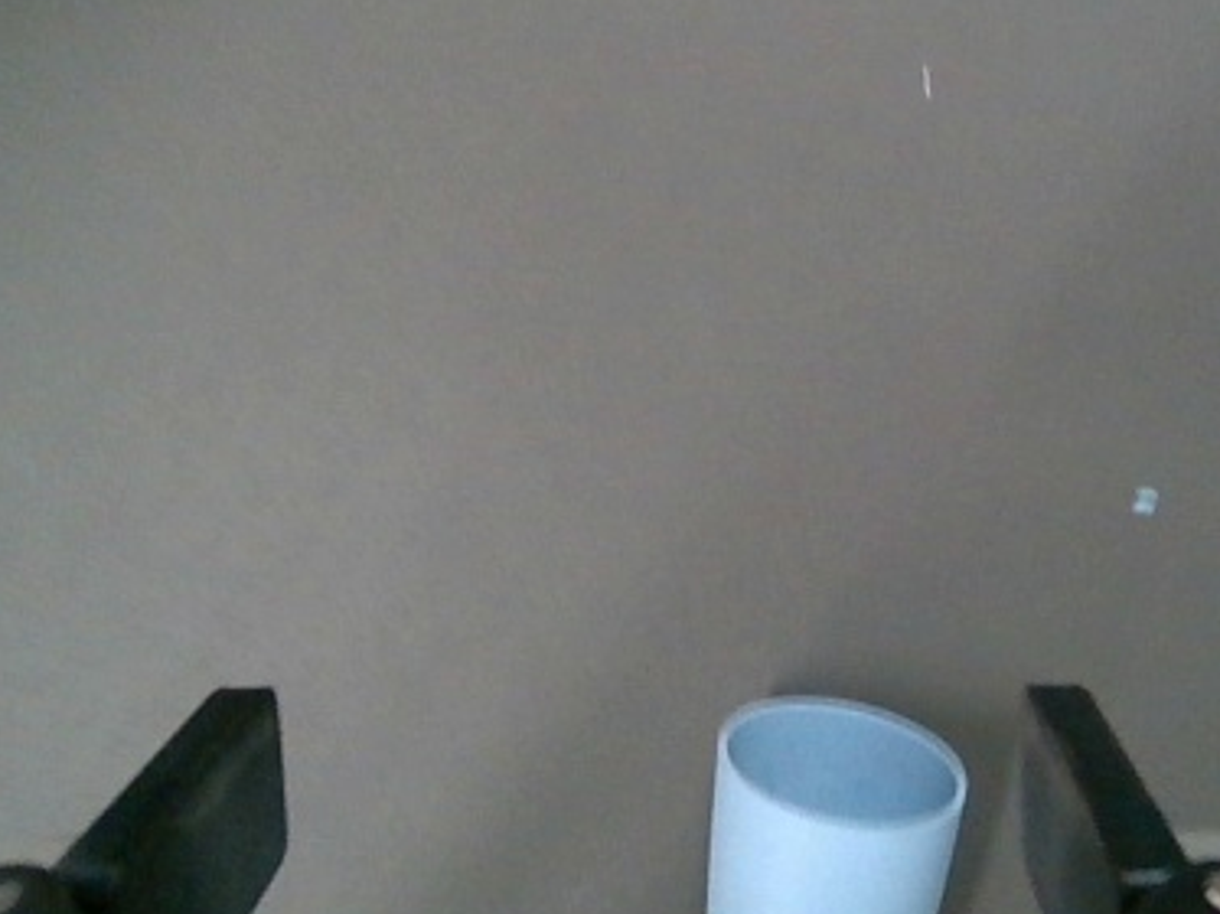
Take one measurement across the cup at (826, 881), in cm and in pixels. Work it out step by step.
Actual size: about 7.5 cm
Endpoints: (711, 877), (948, 886)
Apparent size = sqrt((948 - 711)^2 + (886 - 877)^2) = 237 px
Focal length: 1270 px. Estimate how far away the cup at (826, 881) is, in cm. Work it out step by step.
Depth = focal length * actual size / apparent size = 1270 * 7.5 / 237 = 40.2 cm
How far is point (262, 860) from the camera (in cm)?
14.6
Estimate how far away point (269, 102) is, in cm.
44.5
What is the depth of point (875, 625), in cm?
43.7
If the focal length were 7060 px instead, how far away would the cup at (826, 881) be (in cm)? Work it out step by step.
Depth = focal length * actual size / apparent size = 7060 * 7.5 / 237 = 223.4 cm
